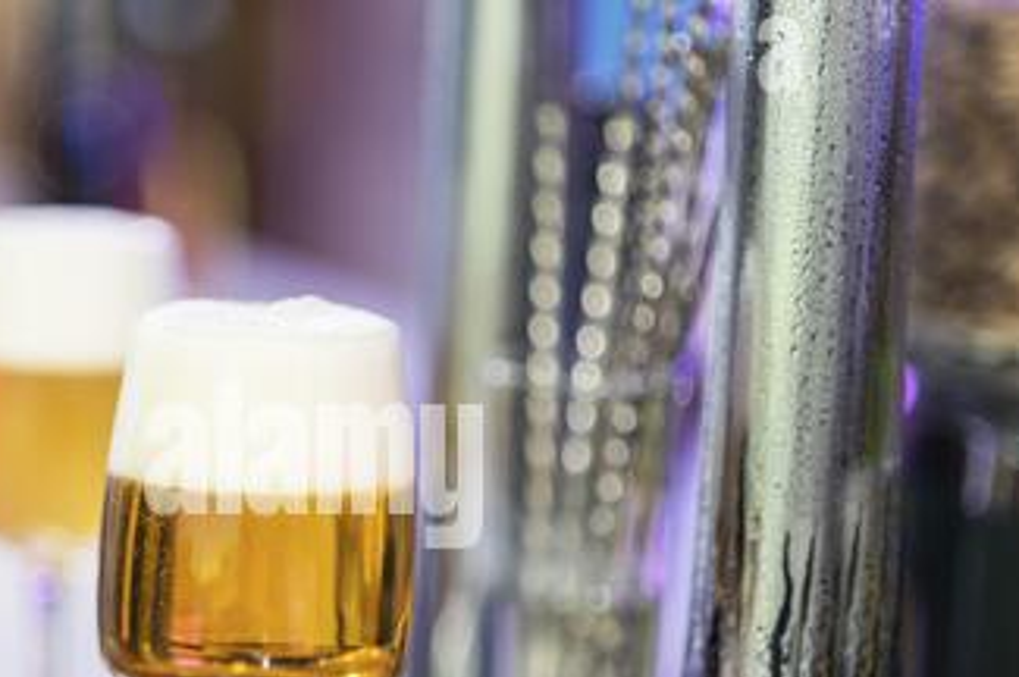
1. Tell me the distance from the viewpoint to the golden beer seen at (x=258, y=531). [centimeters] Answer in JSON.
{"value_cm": 104.1}
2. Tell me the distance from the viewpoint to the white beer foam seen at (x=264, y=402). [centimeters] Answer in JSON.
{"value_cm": 104.9}
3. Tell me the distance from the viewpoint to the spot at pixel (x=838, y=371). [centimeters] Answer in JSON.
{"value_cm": 104.2}
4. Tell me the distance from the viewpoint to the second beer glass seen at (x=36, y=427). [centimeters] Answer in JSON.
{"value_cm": 131.2}
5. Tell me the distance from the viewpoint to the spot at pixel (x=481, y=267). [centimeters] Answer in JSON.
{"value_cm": 127.0}
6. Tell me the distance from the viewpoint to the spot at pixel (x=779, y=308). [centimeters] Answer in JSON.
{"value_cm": 104.4}
